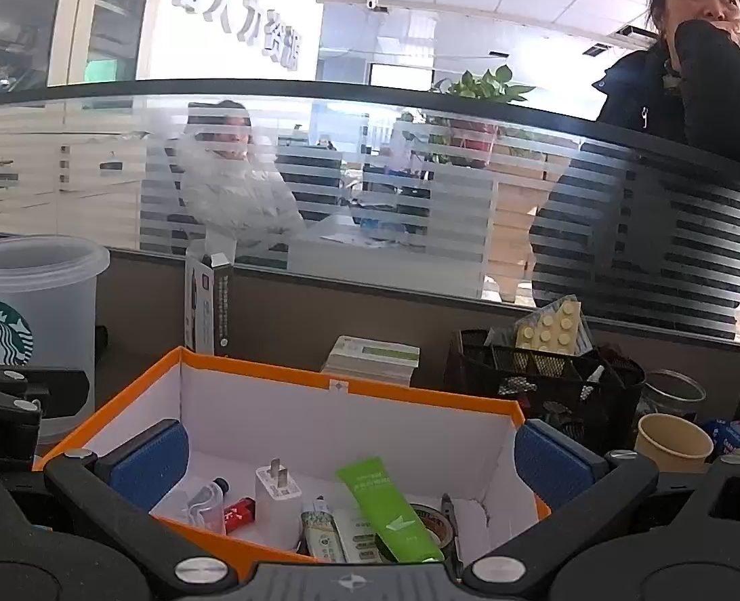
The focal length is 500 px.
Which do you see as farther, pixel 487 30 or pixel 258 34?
pixel 487 30

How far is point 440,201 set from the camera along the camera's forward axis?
0.538 metres

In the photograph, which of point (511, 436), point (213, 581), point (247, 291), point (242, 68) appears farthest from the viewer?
point (242, 68)

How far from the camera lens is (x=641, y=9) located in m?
3.238

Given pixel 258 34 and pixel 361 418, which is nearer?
pixel 361 418

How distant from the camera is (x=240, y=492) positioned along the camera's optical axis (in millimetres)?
393

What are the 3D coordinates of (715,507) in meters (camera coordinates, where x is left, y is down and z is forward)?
(-0.061, 0.036, 0.068)

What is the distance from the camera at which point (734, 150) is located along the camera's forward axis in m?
0.476

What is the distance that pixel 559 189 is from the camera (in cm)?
51.5

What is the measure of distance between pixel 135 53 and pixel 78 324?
50.03 inches

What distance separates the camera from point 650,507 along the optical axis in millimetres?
76

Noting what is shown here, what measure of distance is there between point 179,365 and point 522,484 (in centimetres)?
29.2

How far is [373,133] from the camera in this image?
52.7cm

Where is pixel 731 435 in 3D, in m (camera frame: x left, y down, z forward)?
(-0.390, 0.143, 0.428)

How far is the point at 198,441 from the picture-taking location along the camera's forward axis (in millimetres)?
433

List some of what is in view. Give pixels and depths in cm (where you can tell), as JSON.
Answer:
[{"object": "tape roll", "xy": [430, 521]}, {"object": "pill blister", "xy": [551, 324], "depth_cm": 53.4}, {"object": "green tube", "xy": [392, 507], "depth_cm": 33.0}, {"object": "white charger plug", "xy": [276, 490], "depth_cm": 32.4}, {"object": "black mesh holder", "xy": [551, 389]}, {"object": "paper cup", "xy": [673, 440]}]

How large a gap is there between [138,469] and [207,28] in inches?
115.92

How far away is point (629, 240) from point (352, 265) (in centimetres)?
32.0
